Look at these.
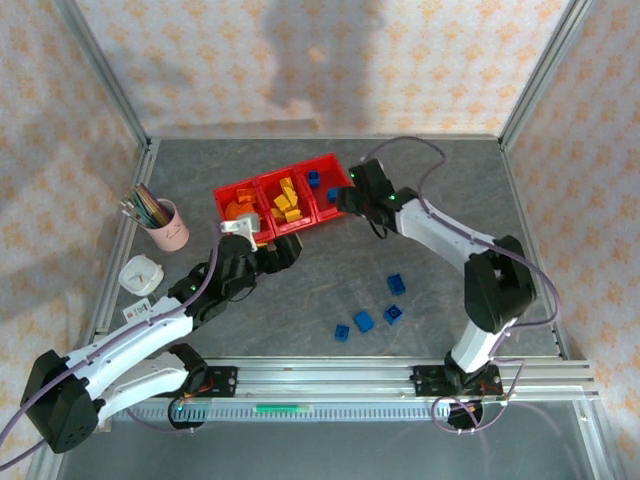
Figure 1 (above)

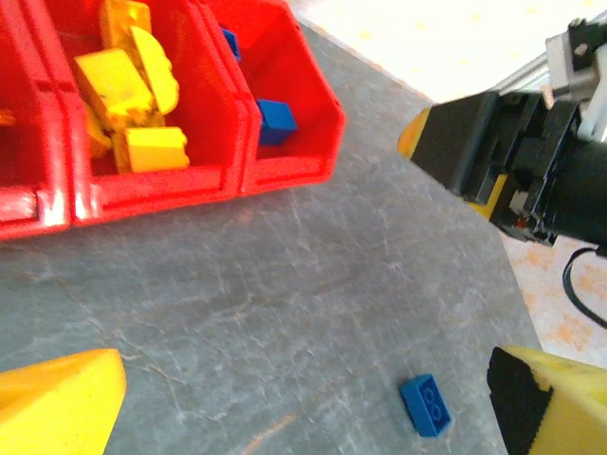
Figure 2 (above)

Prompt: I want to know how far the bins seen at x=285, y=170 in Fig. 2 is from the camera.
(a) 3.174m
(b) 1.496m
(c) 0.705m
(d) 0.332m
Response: d

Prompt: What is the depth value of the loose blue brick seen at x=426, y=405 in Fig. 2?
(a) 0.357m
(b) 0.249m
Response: a

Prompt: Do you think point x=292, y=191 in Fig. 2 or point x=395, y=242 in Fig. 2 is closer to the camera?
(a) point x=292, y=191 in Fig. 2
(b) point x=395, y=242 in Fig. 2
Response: a

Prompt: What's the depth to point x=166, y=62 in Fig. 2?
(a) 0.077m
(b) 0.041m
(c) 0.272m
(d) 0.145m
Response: c

